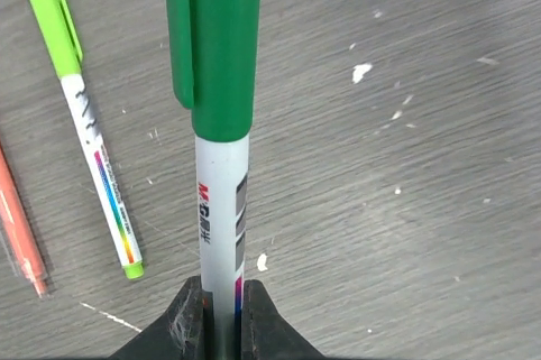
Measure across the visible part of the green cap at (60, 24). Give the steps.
Physical size: about 1.5 cm
Edges: (41, 31), (72, 20)
Size in the image = sqrt((72 - 41)^2 + (31 - 20)^2) = 33 px
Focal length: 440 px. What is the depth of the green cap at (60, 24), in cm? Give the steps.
Depth = focal length * physical size / size in the image = 440 * 1.5 / 33 = 20.0 cm
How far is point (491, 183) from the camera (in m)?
0.23
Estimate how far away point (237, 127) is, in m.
0.07
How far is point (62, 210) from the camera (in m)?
0.22
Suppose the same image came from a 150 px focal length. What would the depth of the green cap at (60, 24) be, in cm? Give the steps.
Depth = focal length * physical size / size in the image = 150 * 1.5 / 33 = 6.8 cm
